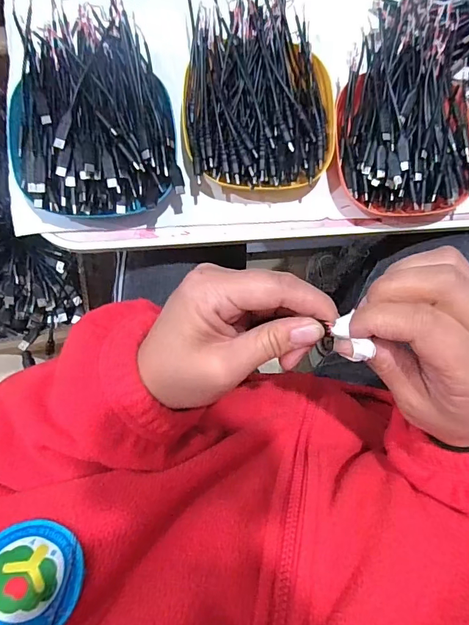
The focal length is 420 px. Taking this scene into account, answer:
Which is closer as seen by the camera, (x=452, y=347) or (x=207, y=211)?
(x=452, y=347)

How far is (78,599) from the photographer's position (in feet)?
0.620

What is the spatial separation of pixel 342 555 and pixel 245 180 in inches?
11.67

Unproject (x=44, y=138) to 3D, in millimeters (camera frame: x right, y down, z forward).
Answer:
(-154, -141, 356)

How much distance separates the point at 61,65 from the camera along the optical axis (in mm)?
366

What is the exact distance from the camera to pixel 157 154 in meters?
0.368

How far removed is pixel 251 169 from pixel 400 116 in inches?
5.54

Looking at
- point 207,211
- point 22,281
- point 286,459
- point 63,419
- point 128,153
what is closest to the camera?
point 63,419

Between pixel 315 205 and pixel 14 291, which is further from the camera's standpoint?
pixel 14 291

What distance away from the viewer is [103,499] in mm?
215

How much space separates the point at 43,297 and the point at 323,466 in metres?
0.552

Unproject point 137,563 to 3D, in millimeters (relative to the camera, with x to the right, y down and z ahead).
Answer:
(-50, 129, 211)

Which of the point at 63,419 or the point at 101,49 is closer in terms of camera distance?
the point at 63,419

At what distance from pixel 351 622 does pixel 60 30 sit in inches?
18.35

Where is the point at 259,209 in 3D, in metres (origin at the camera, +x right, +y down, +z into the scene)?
(0.025, -0.099, 0.409)

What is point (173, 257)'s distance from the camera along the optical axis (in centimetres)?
48.4

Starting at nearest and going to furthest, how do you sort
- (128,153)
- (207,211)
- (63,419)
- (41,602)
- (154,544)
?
(41,602) < (154,544) < (63,419) < (128,153) < (207,211)

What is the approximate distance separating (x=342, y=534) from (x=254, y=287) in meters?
0.146

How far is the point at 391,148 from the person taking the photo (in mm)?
369

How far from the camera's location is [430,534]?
23.8cm

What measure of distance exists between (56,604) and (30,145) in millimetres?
332

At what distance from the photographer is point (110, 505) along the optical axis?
0.702ft

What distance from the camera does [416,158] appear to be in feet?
1.220
